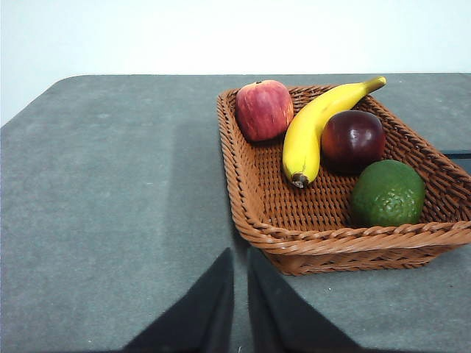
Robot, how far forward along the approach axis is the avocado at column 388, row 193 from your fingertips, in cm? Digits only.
13.6
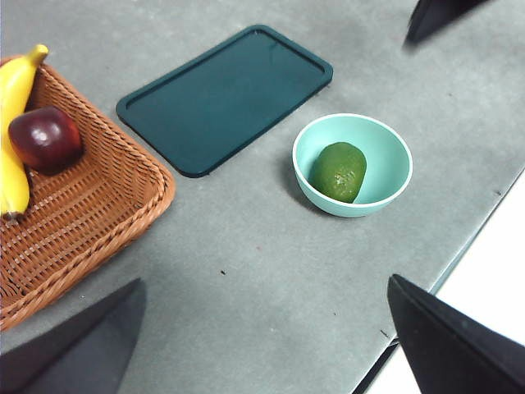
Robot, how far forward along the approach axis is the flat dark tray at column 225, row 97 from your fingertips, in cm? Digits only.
40.3
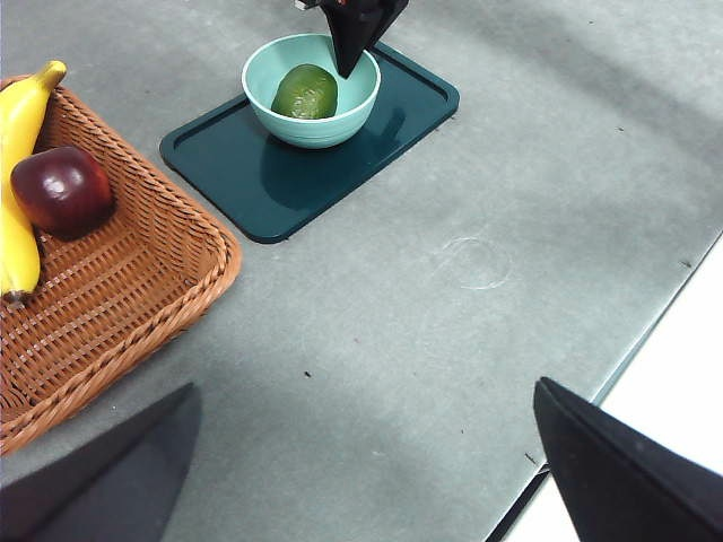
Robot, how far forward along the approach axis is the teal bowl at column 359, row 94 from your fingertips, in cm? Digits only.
40.0
